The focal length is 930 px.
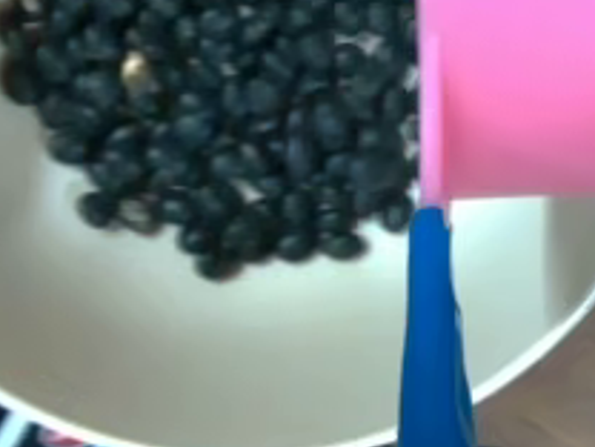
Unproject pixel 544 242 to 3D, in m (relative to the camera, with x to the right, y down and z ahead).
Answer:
(0.055, 0.004, 0.200)

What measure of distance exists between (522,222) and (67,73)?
0.11 metres

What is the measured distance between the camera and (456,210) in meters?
0.23

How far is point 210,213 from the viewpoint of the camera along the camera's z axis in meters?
0.23

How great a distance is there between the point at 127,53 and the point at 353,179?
60 millimetres

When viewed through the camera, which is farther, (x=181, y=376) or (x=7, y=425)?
(x=7, y=425)

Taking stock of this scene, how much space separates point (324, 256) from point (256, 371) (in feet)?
0.13

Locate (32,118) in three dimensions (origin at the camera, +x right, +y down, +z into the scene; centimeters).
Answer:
(-6.1, -2.5, 22.8)

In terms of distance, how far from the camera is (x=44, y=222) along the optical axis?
22.5 cm

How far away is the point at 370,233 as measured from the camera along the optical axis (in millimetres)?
236

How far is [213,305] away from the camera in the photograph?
229 mm

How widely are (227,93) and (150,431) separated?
0.269 ft

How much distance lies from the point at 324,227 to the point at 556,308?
0.225ft

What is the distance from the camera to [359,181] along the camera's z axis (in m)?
0.23

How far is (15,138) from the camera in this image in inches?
8.86

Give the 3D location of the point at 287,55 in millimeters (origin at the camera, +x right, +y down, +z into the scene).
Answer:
(-2, -40, 224)

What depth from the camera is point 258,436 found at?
0.607 feet

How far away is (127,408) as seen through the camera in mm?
189
